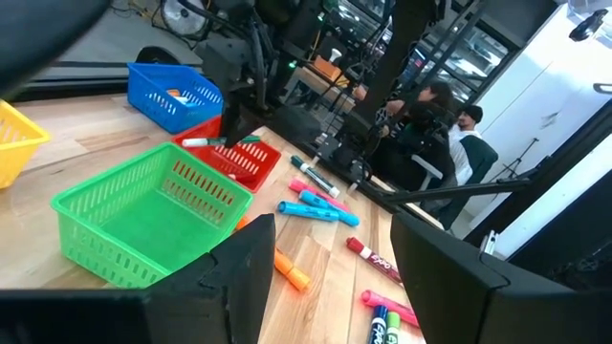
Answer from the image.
[request] Reading this image like a line of English text, which would you reach first, the green-capped marker seen at column 394, row 321 or the blue marker seen at column 290, row 208?
1) the green-capped marker
2) the blue marker
[reply] 2) the blue marker
[request] If the image were rotated 180 degrees, which side of the blue marker seen at column 290, row 208 would the green-capped marker seen at column 394, row 321 be on, right or left?
1) left
2) right
[reply] 1) left
[request] Would shoving the yellow basket seen at column 22, row 134 leftward bring it closer to the middle of the picture?
1) yes
2) no
[reply] 2) no
[request] Relative to the yellow basket seen at column 22, row 134, is steering to the left a move away from or toward it?
1) toward
2) away from
[reply] 1) toward
